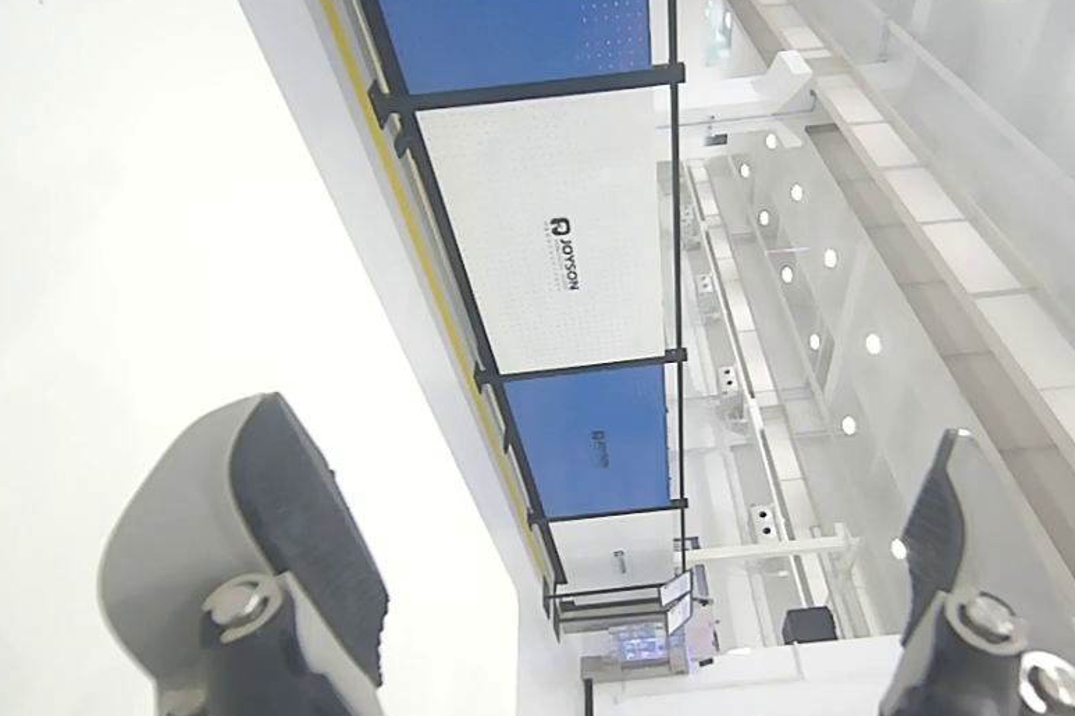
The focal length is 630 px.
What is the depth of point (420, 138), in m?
2.14
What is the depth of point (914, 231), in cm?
488.3
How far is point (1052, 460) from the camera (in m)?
4.12
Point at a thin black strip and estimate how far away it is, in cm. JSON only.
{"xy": [654, 75], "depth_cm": 207.4}
